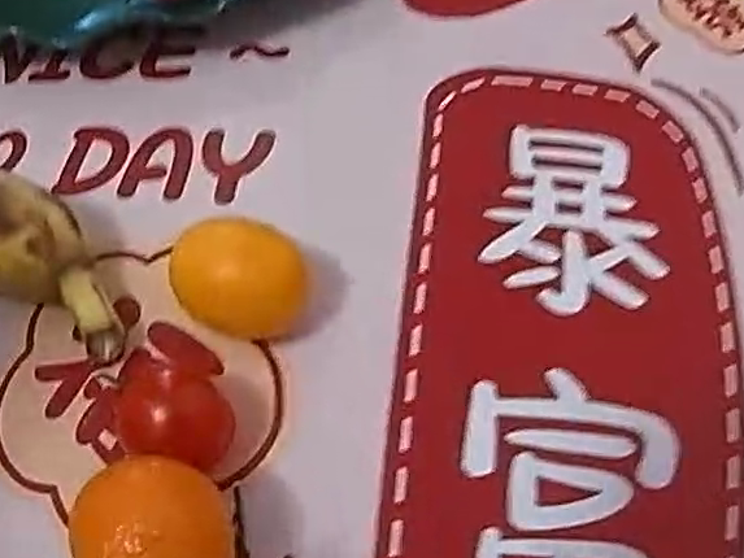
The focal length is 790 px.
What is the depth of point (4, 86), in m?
0.278
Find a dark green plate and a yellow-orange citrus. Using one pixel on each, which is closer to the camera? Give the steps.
Dark green plate: at (49, 3), depth ~ 29.2 cm
Yellow-orange citrus: at (239, 278), depth ~ 19.0 cm
Compare the depths: 19.0 < 29.2
Closer: yellow-orange citrus
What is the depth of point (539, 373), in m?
0.195
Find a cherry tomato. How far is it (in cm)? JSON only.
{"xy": [173, 412], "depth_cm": 18.0}
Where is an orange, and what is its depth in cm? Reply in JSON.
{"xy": [151, 548], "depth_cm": 15.3}
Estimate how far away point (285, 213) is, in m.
0.229
